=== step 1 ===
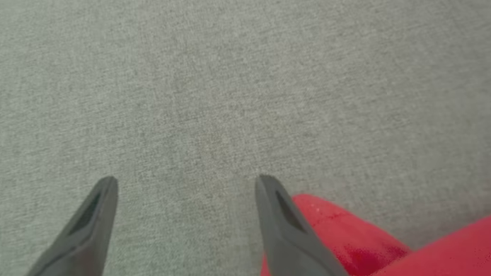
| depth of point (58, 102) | 17.0 centimetres |
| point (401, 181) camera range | 14.7 centimetres |
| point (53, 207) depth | 14.2 centimetres |
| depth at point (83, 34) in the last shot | 19.3 centimetres |
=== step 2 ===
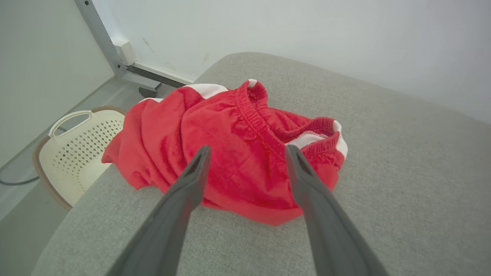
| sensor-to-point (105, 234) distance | 17.9 centimetres |
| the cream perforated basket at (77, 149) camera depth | 53.2 centimetres |
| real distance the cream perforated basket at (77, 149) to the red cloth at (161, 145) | 53.6 centimetres |
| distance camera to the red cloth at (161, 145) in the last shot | 19.2 centimetres |
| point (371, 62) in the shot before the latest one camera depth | 17.4 centimetres |
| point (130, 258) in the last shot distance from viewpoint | 5.2 centimetres |
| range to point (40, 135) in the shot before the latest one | 16.1 centimetres |
